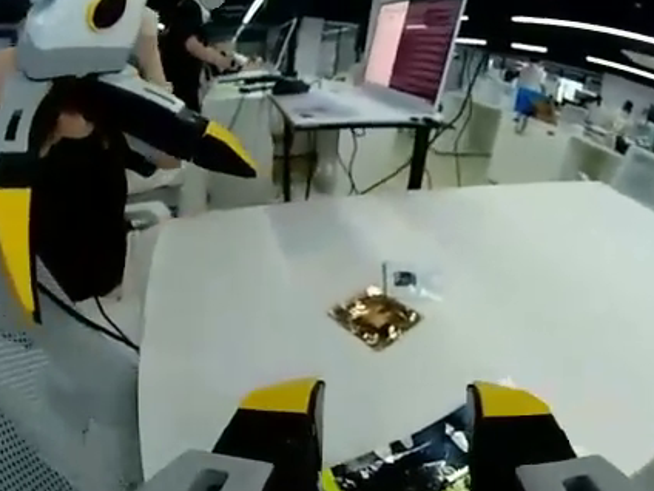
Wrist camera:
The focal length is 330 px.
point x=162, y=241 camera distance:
39 cm.
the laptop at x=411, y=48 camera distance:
55 cm.
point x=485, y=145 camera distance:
319 cm.
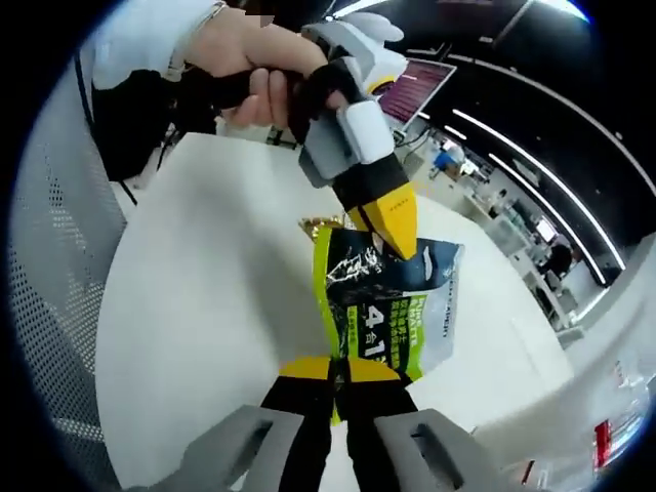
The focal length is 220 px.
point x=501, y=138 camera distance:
335 cm.
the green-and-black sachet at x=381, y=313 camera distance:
13 cm.
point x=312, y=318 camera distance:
15 cm.
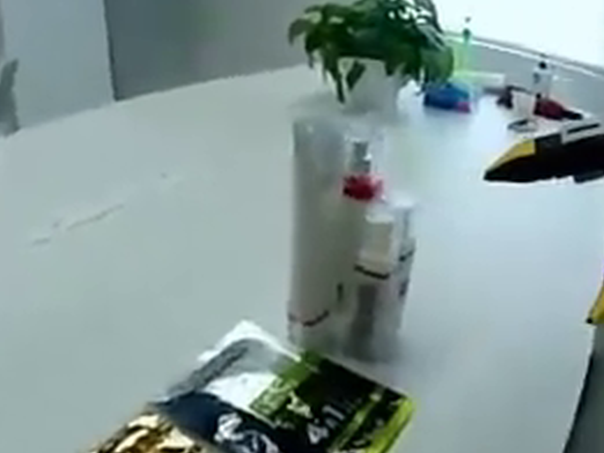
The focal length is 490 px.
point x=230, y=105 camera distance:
118 cm.
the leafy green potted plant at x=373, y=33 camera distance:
103 cm.
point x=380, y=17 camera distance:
104 cm.
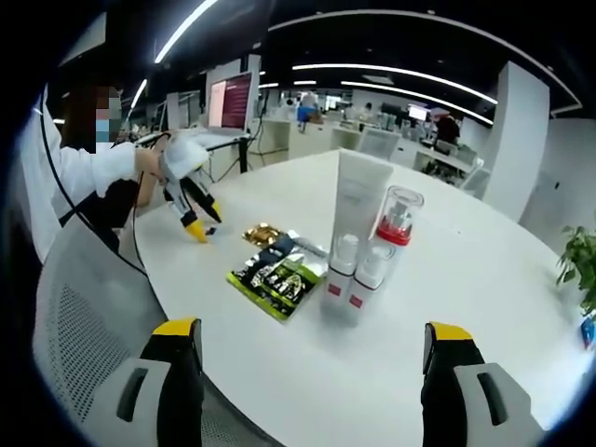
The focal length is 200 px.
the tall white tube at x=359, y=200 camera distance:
20 cm.
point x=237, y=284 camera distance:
27 cm.
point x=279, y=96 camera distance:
442 cm.
